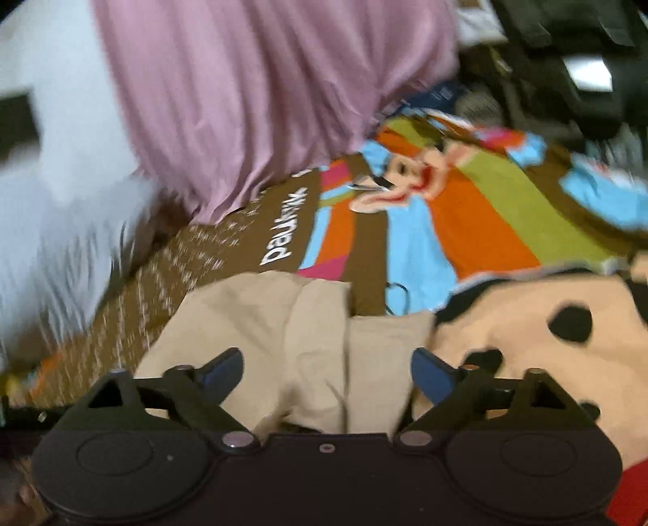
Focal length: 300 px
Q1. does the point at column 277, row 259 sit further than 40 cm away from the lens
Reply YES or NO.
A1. YES.

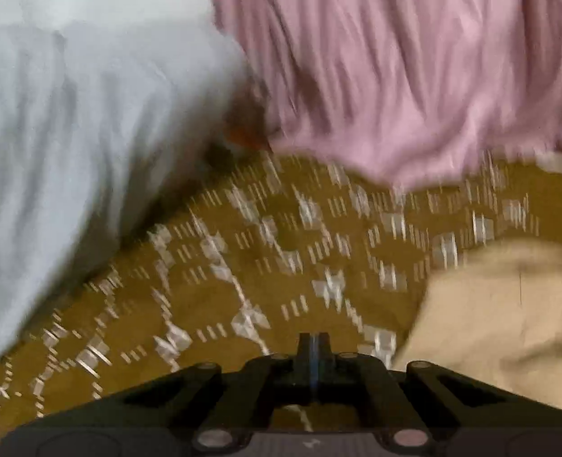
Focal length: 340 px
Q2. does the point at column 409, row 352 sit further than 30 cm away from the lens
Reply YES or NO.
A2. NO.

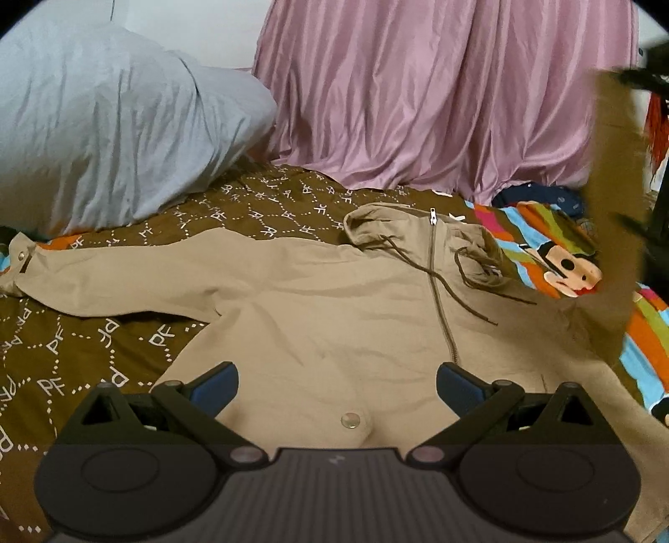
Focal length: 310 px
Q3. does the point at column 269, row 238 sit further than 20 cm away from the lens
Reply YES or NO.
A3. YES.

